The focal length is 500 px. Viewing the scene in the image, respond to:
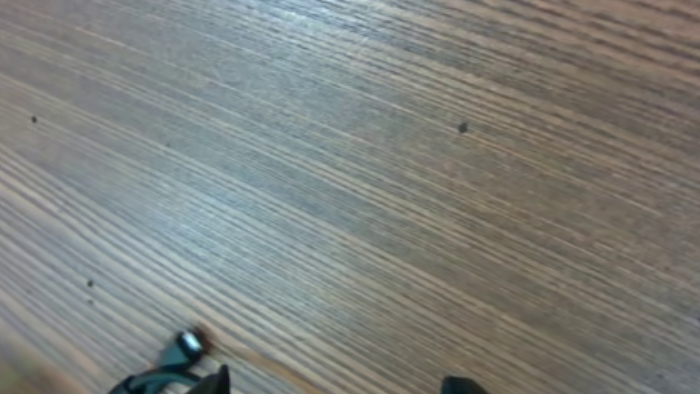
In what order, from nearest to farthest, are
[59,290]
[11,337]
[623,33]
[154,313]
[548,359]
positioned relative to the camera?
[623,33] → [548,359] → [154,313] → [59,290] → [11,337]

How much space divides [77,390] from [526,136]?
0.909 feet

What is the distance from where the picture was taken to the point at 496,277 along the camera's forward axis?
0.16 metres

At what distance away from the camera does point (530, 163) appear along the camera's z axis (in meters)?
0.15

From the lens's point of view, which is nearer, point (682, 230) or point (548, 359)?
point (682, 230)

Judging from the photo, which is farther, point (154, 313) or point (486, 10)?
point (154, 313)

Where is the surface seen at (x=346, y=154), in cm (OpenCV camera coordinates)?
(-0.1, -1.4, 17.2)

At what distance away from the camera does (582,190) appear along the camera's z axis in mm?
143

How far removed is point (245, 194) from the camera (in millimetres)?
194

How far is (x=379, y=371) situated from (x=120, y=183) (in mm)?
140

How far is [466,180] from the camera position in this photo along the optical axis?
15.6 centimetres

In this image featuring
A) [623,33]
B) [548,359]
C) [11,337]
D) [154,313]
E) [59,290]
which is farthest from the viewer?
[11,337]

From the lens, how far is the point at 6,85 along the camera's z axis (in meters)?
0.24

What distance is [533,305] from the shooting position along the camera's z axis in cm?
15.6

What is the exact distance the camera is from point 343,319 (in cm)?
18.7

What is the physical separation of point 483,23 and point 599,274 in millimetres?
80

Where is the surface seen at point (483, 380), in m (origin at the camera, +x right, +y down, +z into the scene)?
(0.046, 0.063, 0.168)

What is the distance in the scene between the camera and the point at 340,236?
180 mm

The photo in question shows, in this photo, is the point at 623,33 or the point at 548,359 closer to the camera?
the point at 623,33

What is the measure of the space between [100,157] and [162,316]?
78 mm

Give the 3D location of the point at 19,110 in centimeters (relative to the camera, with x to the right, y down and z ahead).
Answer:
(-16.2, -4.3, 24.2)

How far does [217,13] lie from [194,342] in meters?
0.14

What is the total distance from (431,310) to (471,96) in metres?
0.07
